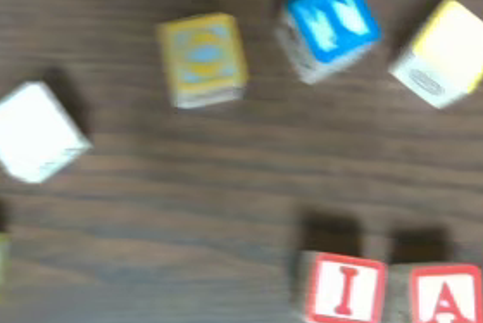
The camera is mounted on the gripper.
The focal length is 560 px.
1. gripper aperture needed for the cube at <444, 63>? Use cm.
3.4 cm
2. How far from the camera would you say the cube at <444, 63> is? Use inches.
9.3 in
